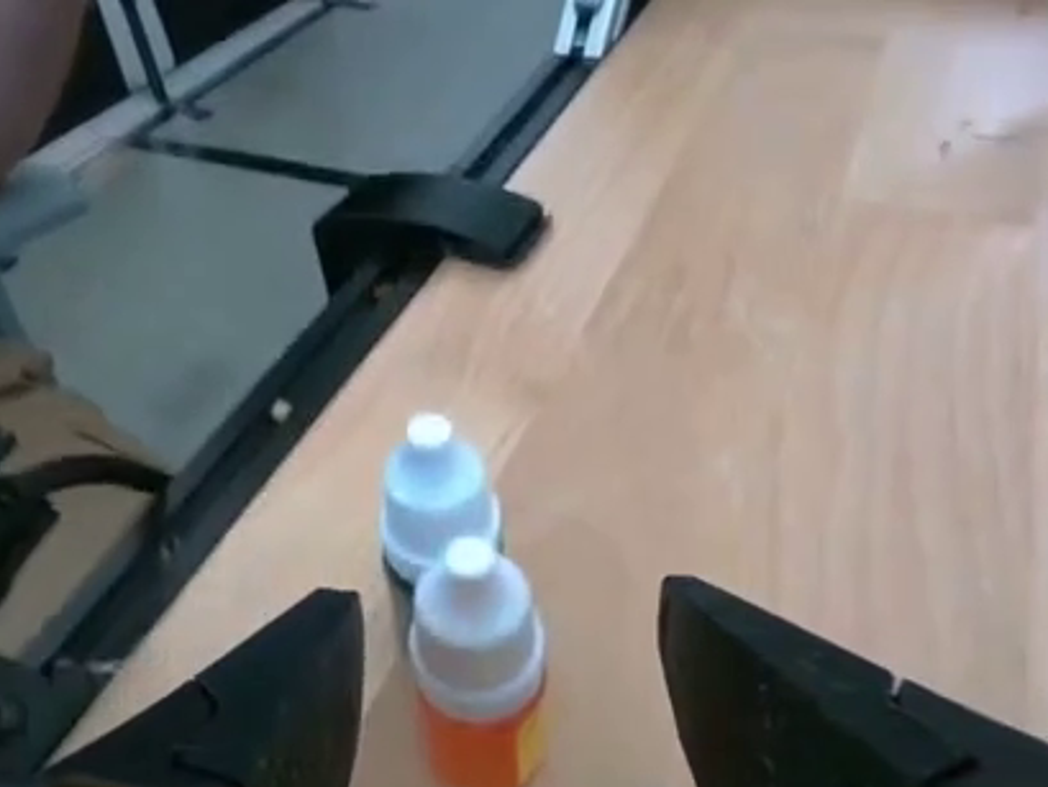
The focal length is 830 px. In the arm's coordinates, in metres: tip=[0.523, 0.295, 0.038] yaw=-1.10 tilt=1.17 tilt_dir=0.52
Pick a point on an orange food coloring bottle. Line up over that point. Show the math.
Orange food coloring bottle: pixel (477, 680)
Going straight down, the gripper lands at: (514, 606)
Offset right in the image ≈ -0.005 m
Offset up in the image ≈ -0.011 m
Image right, in the arm's axes = (cos(yaw), sin(yaw)) = (cos(-1.10), sin(-1.10)) = (0.454, -0.891)
Image up, in the arm's axes = (-sin(yaw), cos(yaw)) = (0.891, 0.454)
Move = offset right × image right + offset up × image up = -0.005 × (0.454, -0.891) + (-0.011) × (0.891, 0.454) = (-0.012, -0.001) m
Target = tip + move = (0.523, 0.295) + (-0.012, -0.001) = (0.511, 0.294) m
Distance to move = √((-0.012)² + (-0.001)²) = 0.012 m
Lined up to begin with (within 0.02 m)? 0.012 < 0.02, so yes
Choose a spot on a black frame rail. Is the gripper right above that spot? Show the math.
Black frame rail: pixel (380, 285)
Going straight down, the gripper lands at: (514, 606)
Offset right in the image ≈ -0.028 m
Offset up in the image ≈ 0.125 m
Image right, in the arm's axes = (cos(yaw), sin(yaw)) = (cos(-1.10), sin(-1.10)) = (0.454, -0.891)
Image up, in the arm's axes = (-sin(yaw), cos(yaw)) = (0.891, 0.454)
Move = offset right × image right + offset up × image up = -0.028 × (0.454, -0.891) + 0.125 × (0.891, 0.454) = (0.099, 0.082) m
Target = tip + move = (0.523, 0.295) + (0.099, 0.082) = (0.622, 0.377) m
Distance to move = √(0.099² + 0.082²) = 0.129 m
Lined up (within 0.02 m)? 0.129 ≥ 0.02, so no
